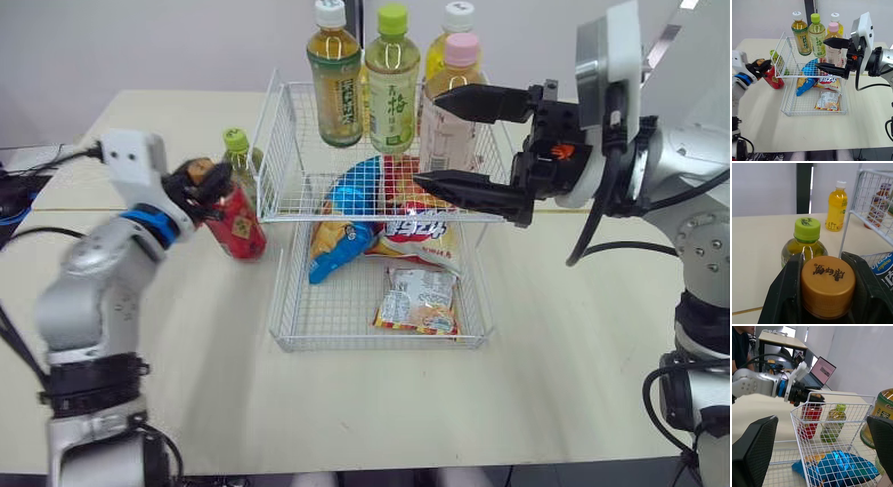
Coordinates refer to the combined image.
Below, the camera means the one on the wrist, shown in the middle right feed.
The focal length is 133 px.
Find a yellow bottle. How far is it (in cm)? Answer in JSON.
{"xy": [837, 207], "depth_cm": 41.6}
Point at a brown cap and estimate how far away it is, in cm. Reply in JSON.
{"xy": [827, 285], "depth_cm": 6.5}
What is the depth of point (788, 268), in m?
0.07
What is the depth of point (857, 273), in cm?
7.0
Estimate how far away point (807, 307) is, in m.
0.07
